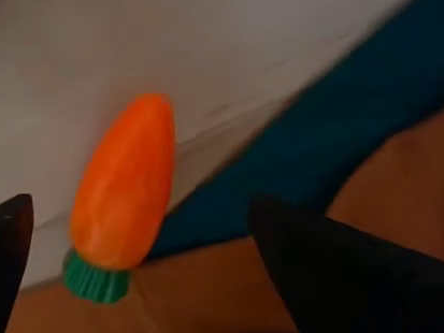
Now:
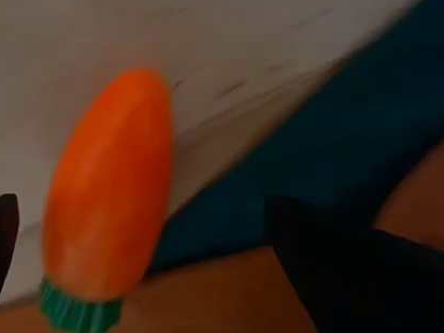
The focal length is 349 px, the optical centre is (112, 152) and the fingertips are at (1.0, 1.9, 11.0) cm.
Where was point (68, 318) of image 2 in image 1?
[88, 287]
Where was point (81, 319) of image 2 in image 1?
[98, 287]
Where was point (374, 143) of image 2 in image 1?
[324, 156]
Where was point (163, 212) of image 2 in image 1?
[166, 204]
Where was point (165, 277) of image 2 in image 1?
[161, 262]
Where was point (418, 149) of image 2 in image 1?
[355, 161]
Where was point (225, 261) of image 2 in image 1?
[211, 249]
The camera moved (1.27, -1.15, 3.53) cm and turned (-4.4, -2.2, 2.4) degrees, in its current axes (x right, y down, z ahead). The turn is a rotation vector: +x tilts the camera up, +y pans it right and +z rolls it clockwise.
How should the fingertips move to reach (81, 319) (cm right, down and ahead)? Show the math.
Same point in image 1: (98, 287)
Lens distortion: small
Without the rotation = (98, 287) rotated by (4.4, 2.2, -2.4) degrees = (117, 257)
Disparity in y = 257 - 319 = -62 px
Pixels from centre = 257 - 152 = 105 px
Depth = (focal length · move down - pixels from centre · move ahead) / disparity = (349 · (-1.15) - 105 · 3.53) / (-62) = (-401.35 - 370.65) / (-62) = -772 / (-62) = 12.5 cm
Right of the camera = (x - centre x) · depth / focal length = (81 - 112) · 12.5 / 349 = -1.1 cm
Down from the camera = (y - centre y) · depth / focal length = (319 - 152) · 12.5 / 349 = 6.0 cm
Offset = (right, down, depth) - fingertips = (-1.1, 6.0, 12.5) - (1.0, 1.9, 11.0) = (-2.1, 4.1, 1.5) cm
Is that point where the fingertips would close? no
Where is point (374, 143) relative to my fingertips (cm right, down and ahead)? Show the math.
Same point in image 1: (324, 156)
Lens distortion: small
Without the rotation = (324, 156) rotated by (4.4, 2.2, -2.4) degrees = (343, 120)
Disparity in x = 343 - 374 = -31 px
Pixels from centre = 343 - 112 = 231 px
Depth = (focal length · move right - pixels from centre · move ahead) / disparity = (349 · 1.27 - 231 · 3.53) / (-31) = (443.23 - 815.43) / (-31) = -372.2 / (-31) = 12.0 cm
Right of the camera ≈ 9.2 cm
Down from the camera ≈ -0.3 cm
Offset = (right, down, depth) - fingertips = (9.2, -0.3, 12.0) - (1.0, 1.9, 11.0) = (8.2, -2.2, 1.0) cm
Is that point where the fingertips would close? no
